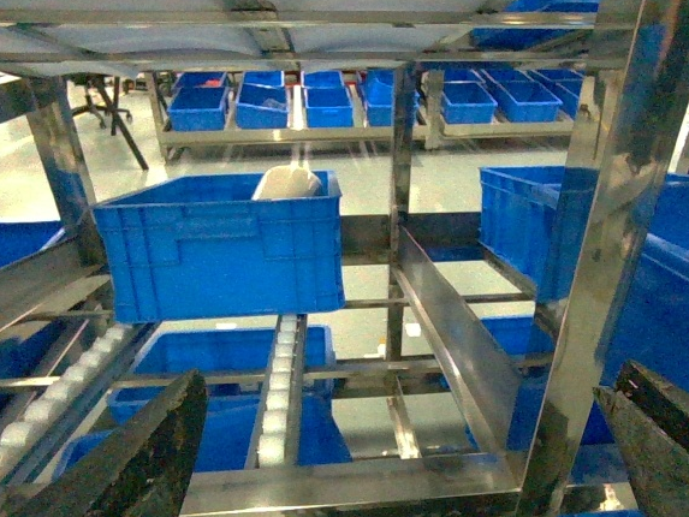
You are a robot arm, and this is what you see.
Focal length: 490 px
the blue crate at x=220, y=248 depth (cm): 64.2
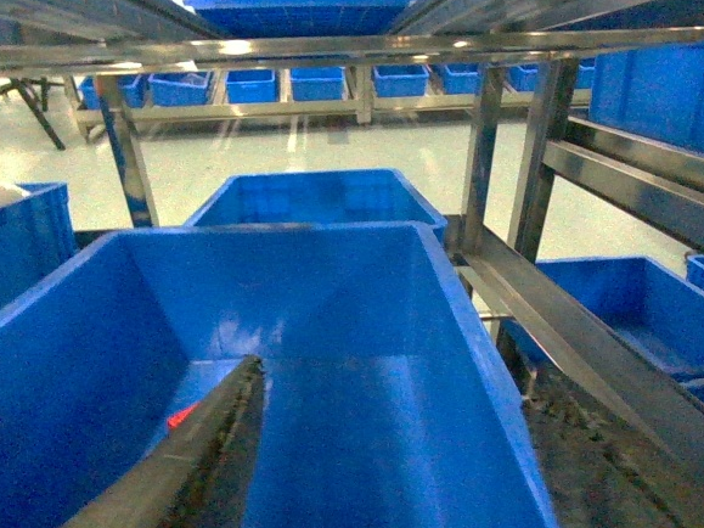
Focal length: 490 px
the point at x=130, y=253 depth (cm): 54.4
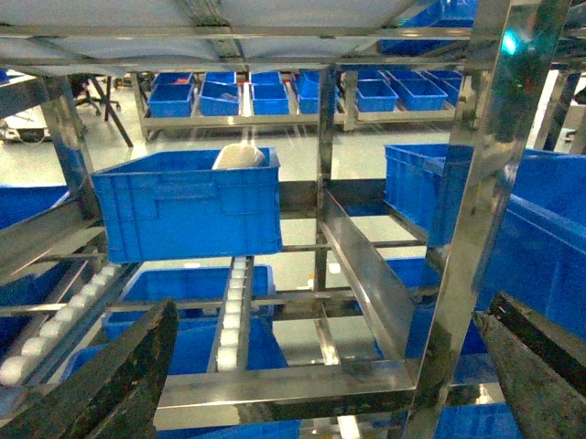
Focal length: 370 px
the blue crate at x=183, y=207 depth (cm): 63.2
